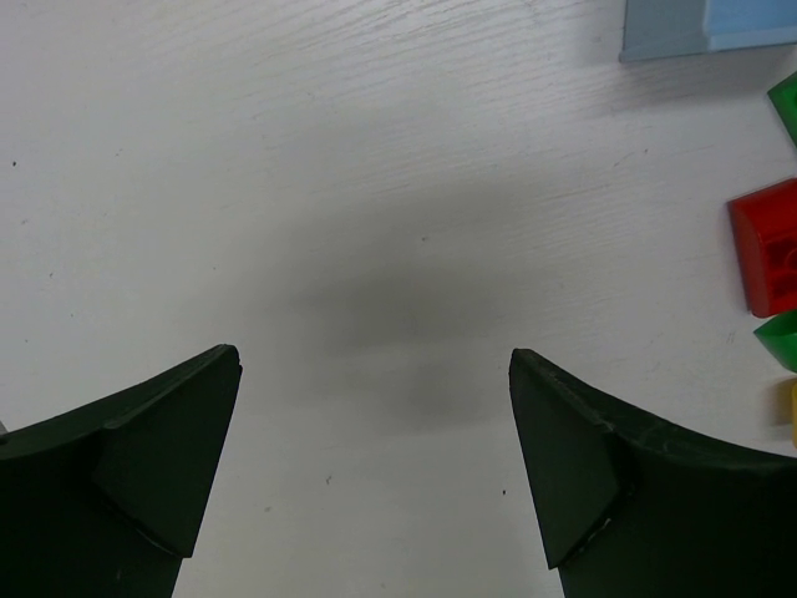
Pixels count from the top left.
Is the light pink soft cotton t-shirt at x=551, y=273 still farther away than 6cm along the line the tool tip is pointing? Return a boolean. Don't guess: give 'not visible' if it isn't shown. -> not visible
Find the light blue bin and give the pixel. Don't guess: give 'not visible' if it isn't shown. -> x=697, y=25
